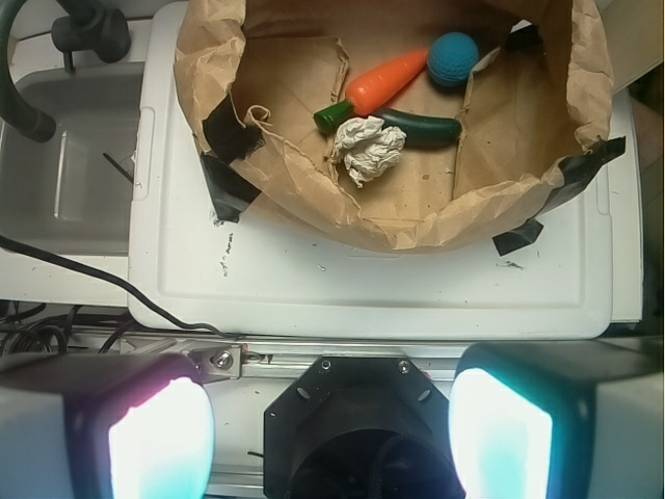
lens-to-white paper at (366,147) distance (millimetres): 238
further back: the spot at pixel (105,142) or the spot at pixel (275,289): spot at pixel (105,142)
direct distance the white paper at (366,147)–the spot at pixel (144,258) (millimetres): 201
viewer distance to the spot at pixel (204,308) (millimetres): 280
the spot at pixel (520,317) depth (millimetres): 273
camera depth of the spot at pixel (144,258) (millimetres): 285
